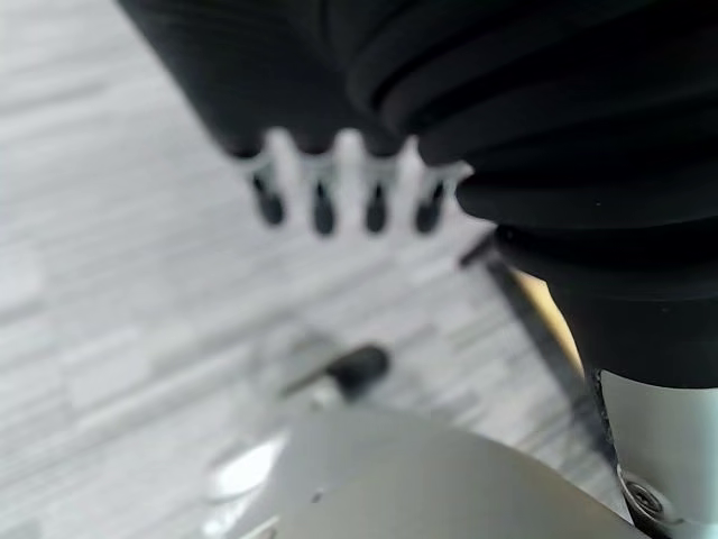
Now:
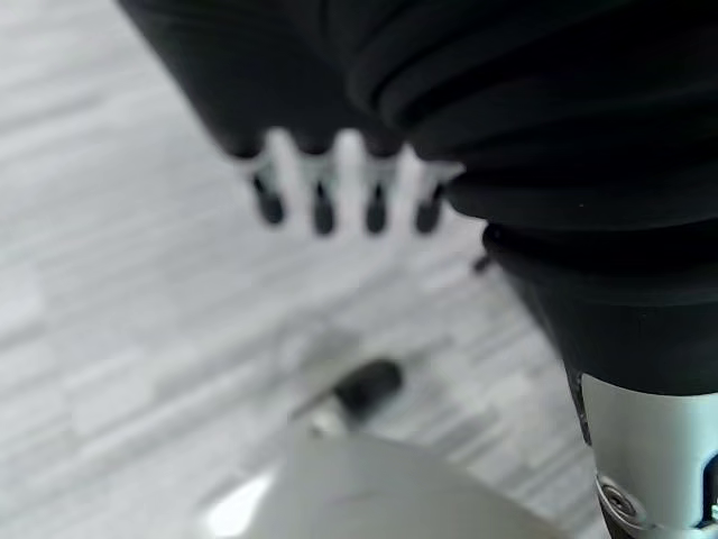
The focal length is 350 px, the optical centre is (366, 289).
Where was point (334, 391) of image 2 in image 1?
[327, 371]
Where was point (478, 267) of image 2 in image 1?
[463, 262]
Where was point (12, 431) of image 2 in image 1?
[10, 403]
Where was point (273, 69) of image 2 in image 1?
on the gripper
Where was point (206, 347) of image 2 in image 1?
[202, 328]
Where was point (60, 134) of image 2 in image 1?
[61, 118]
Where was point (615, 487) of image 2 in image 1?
moved
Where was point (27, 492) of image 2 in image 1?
[23, 462]
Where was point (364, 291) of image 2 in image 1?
[354, 280]
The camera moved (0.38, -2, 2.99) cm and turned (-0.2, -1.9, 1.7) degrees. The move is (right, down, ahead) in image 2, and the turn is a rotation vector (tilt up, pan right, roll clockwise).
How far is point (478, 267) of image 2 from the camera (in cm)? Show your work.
Same point in image 1: (463, 262)
Lens distortion: small
Corrected for the turn = (463, 262) rotated by (0.2, 1.9, -1.7) degrees = (475, 257)
Disparity in y = 257 − 267 = -10 px
Pixels from centre = 257 − 289 = -32 px
Depth = (focal length × move down − pixels from centre × move ahead) ÷ disparity = (350 × (-2) − (-32) × 2.99) ÷ (-10) = (-700 − (-95.68)) ÷ (-10) = -604.32 ÷ (-10) = 60.4 cm
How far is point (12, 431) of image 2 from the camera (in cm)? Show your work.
Same point in image 1: (10, 403)
Lens distortion: small
Corrected for the turn = (10, 403) rotated by (0.2, 1.9, -1.7) degrees = (37, 408)
Disparity in x = 37 − 12 = 25 px
Pixels from centre = 37 − 366 = -329 px
Depth = (focal length × move right − pixels from centre × move ahead) ÷ disparity = (350 × 0.38 − (-329) × 2.99) ÷ 25 = (133 − (-983.71)) ÷ 25 = 1116.71 ÷ 25 = 44.7 cm
